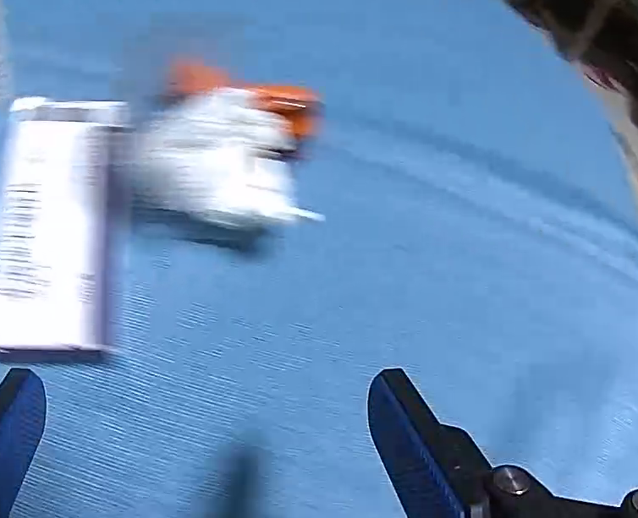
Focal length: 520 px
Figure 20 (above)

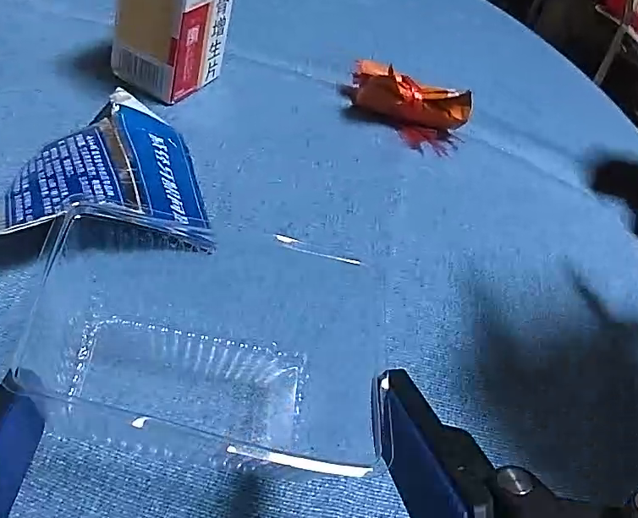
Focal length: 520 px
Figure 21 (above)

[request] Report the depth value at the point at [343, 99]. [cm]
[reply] Approx. 31 cm.
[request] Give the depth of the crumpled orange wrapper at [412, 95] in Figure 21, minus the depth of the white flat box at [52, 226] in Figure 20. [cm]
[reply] 12 cm.
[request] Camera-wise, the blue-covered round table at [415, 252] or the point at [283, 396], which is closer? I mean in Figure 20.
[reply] The point at [283, 396].
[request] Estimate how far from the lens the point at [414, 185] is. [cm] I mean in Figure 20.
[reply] Approx. 27 cm.
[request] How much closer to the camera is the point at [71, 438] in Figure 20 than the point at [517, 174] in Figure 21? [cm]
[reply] 17 cm.
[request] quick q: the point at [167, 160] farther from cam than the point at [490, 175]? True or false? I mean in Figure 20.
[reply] False.
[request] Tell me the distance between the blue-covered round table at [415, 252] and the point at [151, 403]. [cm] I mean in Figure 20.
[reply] Approx. 14 cm.
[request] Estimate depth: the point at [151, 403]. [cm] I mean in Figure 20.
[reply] Approx. 17 cm.
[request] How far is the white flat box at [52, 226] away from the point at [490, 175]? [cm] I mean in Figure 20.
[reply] Approx. 23 cm.
